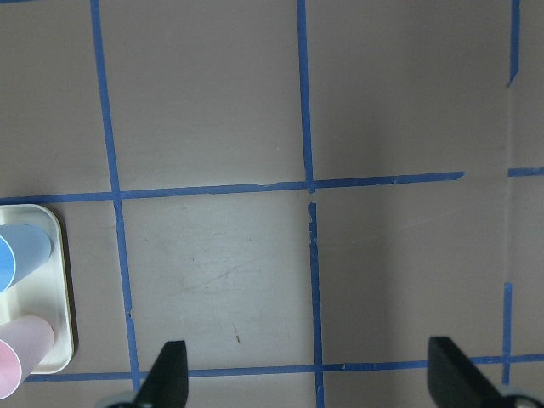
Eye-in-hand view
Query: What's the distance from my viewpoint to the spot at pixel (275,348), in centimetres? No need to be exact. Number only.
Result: 51
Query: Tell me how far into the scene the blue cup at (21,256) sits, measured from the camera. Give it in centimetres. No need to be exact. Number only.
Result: 43
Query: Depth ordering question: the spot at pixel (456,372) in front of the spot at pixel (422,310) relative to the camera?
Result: Yes.
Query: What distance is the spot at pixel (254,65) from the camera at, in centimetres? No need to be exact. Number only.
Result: 46
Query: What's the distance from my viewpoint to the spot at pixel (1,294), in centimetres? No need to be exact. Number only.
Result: 51
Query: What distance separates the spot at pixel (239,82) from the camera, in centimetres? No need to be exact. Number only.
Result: 47
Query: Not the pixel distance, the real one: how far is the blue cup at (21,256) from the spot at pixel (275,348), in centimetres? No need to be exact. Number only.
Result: 32
